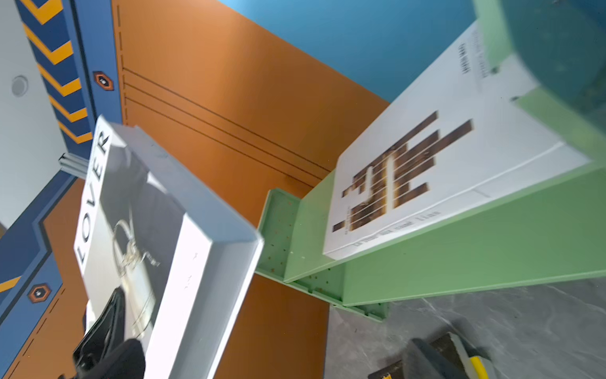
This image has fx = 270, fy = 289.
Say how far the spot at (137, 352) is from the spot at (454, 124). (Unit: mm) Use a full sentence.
The estimated distance from the spot at (454, 124) to the spot at (137, 352) is 276 millimetres.
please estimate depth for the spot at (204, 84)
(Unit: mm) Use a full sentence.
Relative to the camera, the spot at (204, 84) sits at a depth of 521 millimetres.
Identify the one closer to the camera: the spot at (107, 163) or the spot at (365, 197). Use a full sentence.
Of the two, the spot at (107, 163) and the spot at (365, 197), the one nearest the camera is the spot at (107, 163).
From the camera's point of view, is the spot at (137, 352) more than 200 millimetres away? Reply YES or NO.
NO.
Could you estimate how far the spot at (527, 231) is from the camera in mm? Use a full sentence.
The spot at (527, 231) lies at roughly 347 millimetres from the camera.
